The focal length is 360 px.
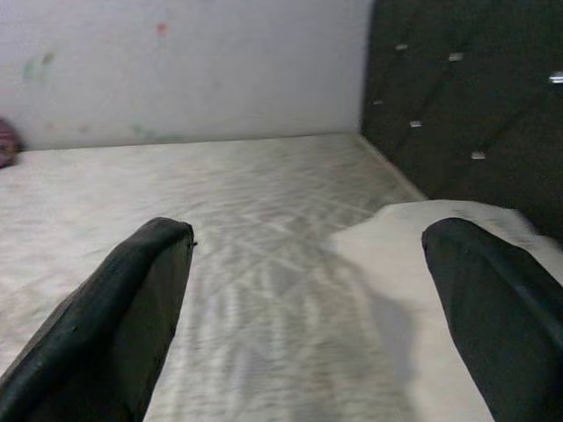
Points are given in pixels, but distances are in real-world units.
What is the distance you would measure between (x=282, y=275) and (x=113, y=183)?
0.643 meters

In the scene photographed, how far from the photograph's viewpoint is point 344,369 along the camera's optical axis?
51.9cm

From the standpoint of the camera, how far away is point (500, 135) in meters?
0.660

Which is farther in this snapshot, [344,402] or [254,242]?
[254,242]

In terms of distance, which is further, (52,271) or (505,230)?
(52,271)

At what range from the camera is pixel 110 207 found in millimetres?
926

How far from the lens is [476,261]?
0.264 ft

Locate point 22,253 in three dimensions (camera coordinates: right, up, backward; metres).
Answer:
(-0.551, -0.097, -0.765)

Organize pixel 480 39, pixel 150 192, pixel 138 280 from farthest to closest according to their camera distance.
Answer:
pixel 150 192 > pixel 480 39 > pixel 138 280

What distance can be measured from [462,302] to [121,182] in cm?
109.4

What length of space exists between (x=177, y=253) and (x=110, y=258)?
0.061 ft

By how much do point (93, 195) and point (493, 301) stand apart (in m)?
1.064

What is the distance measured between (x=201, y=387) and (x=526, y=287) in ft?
1.668

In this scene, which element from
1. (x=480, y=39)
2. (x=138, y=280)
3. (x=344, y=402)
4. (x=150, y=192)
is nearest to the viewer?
(x=138, y=280)

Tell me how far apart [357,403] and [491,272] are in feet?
1.545

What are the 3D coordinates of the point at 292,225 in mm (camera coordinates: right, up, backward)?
(24, -41, -843)

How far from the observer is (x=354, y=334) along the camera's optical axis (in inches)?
22.53

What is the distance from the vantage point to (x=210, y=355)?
53.8 centimetres

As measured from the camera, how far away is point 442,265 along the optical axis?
0.097 m

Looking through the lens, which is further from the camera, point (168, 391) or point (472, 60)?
point (472, 60)

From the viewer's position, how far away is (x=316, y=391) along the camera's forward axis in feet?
1.602

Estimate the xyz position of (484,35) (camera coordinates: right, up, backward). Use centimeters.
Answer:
(38.3, 32.7, -68.5)

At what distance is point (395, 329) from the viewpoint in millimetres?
450
